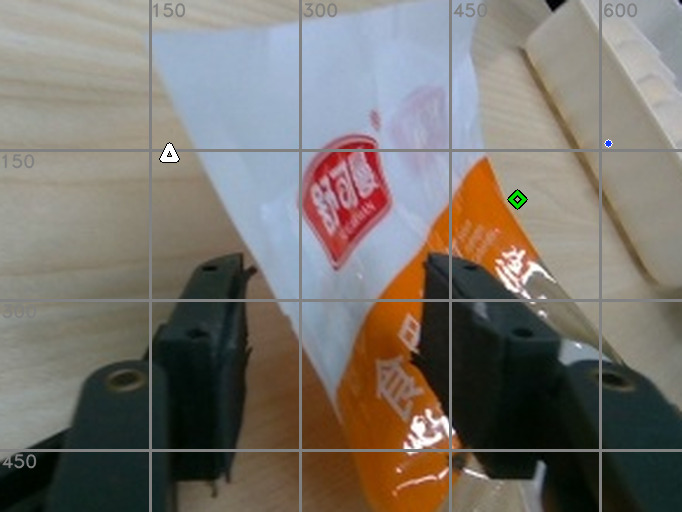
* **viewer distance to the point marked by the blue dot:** 36.5 cm.
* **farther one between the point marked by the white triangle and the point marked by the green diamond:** The point marked by the green diamond.
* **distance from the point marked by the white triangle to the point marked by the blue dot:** 33.3 cm.
